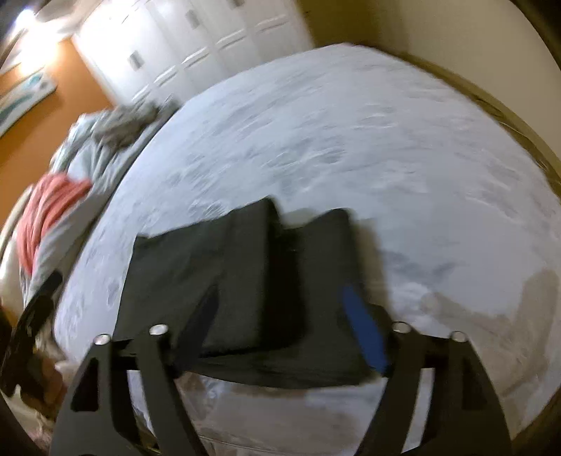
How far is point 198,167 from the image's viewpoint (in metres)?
0.486

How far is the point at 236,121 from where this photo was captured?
587 millimetres

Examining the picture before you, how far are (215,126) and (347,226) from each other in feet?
1.965

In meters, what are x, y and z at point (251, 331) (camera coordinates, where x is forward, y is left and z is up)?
(0.166, 0.024, -0.087)

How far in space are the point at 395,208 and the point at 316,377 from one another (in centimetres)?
20.2

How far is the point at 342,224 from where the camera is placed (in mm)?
226

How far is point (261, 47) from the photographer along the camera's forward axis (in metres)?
1.503

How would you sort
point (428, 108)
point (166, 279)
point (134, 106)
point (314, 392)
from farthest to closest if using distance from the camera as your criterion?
point (134, 106) > point (428, 108) > point (166, 279) > point (314, 392)

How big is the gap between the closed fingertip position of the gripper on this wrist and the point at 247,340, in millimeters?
72

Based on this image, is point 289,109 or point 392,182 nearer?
point 392,182

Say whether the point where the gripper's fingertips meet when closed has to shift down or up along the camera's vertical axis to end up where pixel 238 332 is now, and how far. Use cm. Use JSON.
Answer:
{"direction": "down", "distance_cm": 5.3}

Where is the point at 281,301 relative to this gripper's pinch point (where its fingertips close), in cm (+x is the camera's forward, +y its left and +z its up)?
(6.4, 0.0, -3.2)

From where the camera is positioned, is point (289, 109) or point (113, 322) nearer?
point (113, 322)

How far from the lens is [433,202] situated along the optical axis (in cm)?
21.4

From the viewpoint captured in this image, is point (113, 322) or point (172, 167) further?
point (172, 167)

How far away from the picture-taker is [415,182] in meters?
0.241

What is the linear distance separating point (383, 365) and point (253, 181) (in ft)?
1.116

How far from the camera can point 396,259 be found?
19.8cm

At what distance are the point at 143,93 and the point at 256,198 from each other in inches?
101.66

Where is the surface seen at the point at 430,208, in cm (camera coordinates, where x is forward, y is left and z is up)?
(21.3, -18.1, 2.3)

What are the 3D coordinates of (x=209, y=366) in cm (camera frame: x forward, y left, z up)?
(18.3, 7.3, -14.4)

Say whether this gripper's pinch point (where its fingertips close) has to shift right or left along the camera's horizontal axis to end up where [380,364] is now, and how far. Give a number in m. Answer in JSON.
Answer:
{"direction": "right", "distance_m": 0.034}

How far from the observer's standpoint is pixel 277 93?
0.631m

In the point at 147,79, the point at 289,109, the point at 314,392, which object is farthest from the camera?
the point at 147,79

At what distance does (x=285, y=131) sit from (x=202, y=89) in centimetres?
207.2

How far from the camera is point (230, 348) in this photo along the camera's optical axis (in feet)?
0.540

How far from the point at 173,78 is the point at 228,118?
74.14 inches
